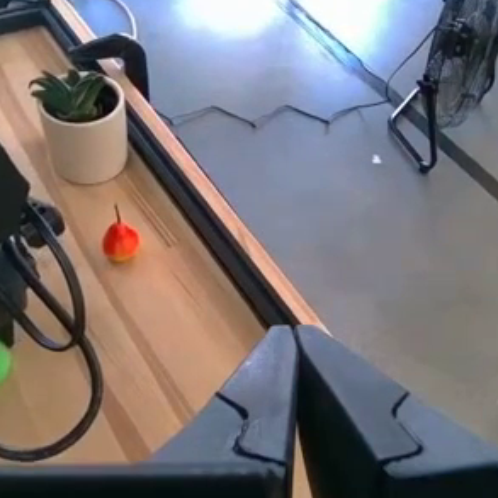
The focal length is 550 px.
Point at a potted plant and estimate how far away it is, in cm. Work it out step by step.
Pixel: (80, 97)
Edge pixels: (71, 69), (101, 181)
Size in pixels = √((101 - 71)² + (181 - 69)²) = 116 px
Real size ≈ 10.2 cm
Depth = focal length × real size / size in pixels = 550 × 10.2 / 116 = 48.4 cm
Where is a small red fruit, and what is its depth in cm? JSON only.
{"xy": [123, 235], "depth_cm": 46.1}
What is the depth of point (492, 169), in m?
1.926
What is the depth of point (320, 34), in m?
2.329
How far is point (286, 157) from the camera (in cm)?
184.9
